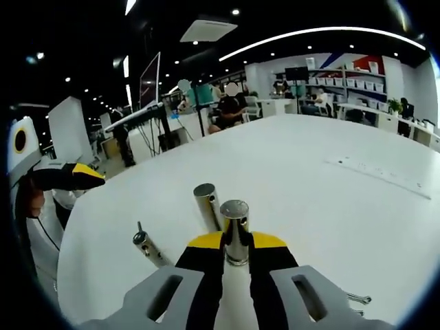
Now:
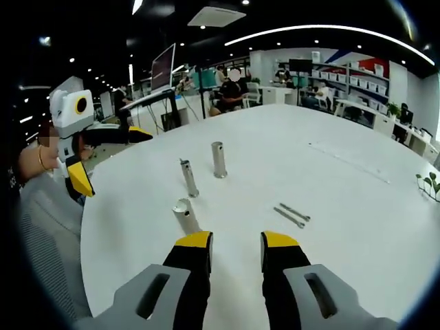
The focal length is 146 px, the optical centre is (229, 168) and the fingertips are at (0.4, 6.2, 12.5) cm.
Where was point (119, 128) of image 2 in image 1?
[62, 168]
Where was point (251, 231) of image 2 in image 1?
out of view
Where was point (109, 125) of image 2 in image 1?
[55, 164]
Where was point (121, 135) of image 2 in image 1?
[66, 179]
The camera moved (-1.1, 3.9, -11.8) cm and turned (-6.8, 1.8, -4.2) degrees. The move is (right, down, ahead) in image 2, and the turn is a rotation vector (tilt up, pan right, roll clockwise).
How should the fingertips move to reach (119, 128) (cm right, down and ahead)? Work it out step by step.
Match in image 1: (62, 168)
Lens distortion: too large to triangulate
Depth ≈ 19.3 cm
Right of the camera ≈ -19.0 cm
Down from the camera ≈ -6.9 cm
Offset = (right, down, depth) − fingertips = (-19.0, -6.9, 19.3) − (0.4, 6.2, 12.5) = (-19.4, -13.1, 6.8) cm
Would closing now pinch that exact spot? no
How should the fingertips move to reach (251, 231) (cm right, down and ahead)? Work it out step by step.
Match in image 1: out of view, so can't triangulate
Depth ≈ 17.2 cm
Right of the camera ≈ 2.8 cm
Down from the camera ≈ 8.0 cm
Offset = (right, down, depth) − fingertips = (2.8, 8.0, 17.2) − (0.4, 6.2, 12.5) = (2.4, 1.8, 4.7) cm
Would closing now pinch that exact spot? no
